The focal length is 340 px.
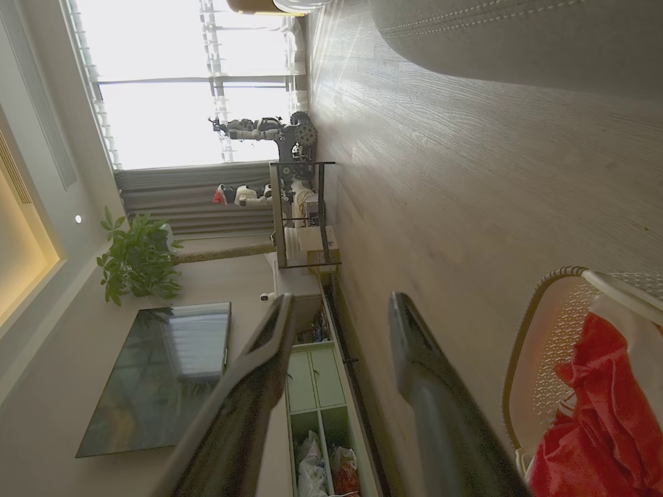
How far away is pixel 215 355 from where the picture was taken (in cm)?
239.9

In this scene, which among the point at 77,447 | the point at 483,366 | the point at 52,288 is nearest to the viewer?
the point at 483,366

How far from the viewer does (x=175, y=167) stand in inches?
147.78

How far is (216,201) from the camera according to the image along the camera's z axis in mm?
3651

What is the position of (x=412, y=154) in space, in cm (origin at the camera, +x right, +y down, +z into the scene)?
(25.9, -29.9, 108.9)

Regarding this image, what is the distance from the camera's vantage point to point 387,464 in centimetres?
181.2

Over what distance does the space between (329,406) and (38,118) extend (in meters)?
3.557

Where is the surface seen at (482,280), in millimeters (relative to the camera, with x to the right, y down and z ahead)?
(342, 74, 772)

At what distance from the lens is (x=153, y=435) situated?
1937 mm

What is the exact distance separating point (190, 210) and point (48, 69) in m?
1.765

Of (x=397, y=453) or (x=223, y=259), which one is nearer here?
(x=397, y=453)

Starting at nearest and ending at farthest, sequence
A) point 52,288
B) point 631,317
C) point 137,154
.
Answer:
1. point 631,317
2. point 52,288
3. point 137,154

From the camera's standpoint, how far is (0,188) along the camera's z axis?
2786 millimetres

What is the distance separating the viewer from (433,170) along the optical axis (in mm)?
961

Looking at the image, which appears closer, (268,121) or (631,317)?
(631,317)

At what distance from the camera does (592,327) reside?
0.392m

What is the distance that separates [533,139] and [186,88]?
376.3cm

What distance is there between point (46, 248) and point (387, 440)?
10.981 feet

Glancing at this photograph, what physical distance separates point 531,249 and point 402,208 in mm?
640

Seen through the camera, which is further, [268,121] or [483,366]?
[268,121]

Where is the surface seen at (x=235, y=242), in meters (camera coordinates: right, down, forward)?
(-0.998, -0.055, 3.595)

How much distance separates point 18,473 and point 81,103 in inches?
122.20

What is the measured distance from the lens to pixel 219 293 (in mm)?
3052
